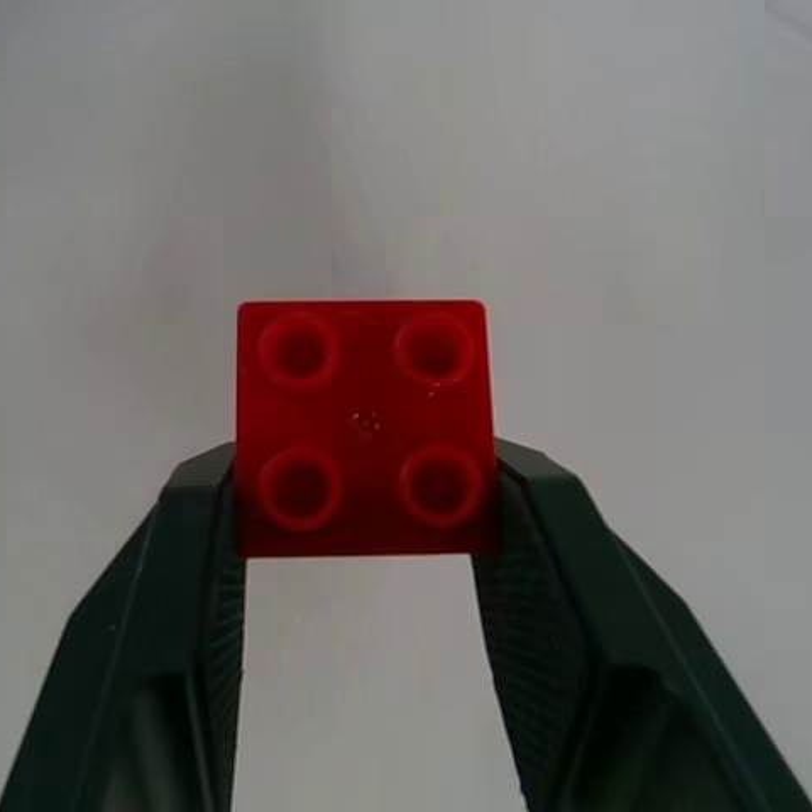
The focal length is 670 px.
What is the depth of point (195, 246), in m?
0.186
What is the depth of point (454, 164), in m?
0.198
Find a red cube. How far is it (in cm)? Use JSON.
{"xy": [367, 457], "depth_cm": 8.1}
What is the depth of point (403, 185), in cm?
19.5
